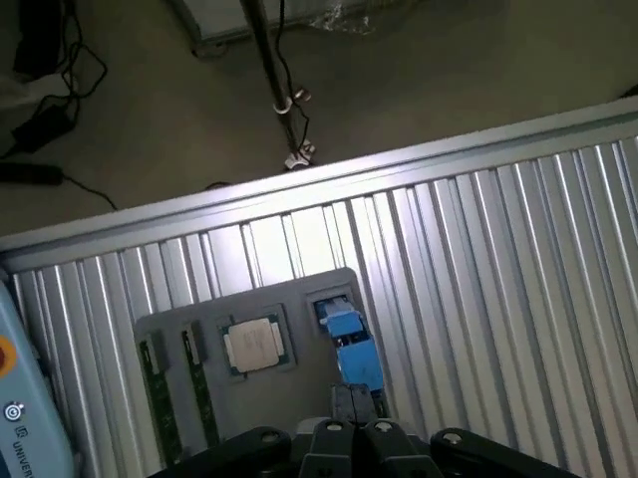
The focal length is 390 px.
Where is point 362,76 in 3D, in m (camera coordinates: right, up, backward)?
(0.135, 0.514, -1.198)

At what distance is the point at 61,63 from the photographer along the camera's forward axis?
1.184 m

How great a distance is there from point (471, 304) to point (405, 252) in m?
0.077

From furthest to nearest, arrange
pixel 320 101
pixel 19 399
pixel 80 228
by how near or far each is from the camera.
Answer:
pixel 320 101 → pixel 80 228 → pixel 19 399

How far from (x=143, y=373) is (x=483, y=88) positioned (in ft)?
4.071

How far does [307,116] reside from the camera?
3.906 feet

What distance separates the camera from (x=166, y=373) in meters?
0.350

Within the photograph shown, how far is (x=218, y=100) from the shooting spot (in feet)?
3.946

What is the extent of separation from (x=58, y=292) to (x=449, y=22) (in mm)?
1304

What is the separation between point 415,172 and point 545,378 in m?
0.225

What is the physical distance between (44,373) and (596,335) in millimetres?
512

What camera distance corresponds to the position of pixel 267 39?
36.6 centimetres

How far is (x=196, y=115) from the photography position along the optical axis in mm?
1199

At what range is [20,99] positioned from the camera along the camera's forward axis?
1.171 m

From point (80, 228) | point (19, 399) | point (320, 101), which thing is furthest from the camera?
point (320, 101)

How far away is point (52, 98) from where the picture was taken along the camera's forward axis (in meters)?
1.186

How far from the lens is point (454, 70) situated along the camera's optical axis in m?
1.203

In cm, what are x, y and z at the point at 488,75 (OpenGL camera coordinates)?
(52.8, 52.2, -120.3)

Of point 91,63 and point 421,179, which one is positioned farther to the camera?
point 91,63

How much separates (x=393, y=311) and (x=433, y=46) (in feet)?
3.679

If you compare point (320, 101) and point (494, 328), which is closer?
point (494, 328)

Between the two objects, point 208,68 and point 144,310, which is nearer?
point 144,310

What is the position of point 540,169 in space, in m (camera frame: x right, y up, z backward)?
(0.211, 0.070, -0.369)
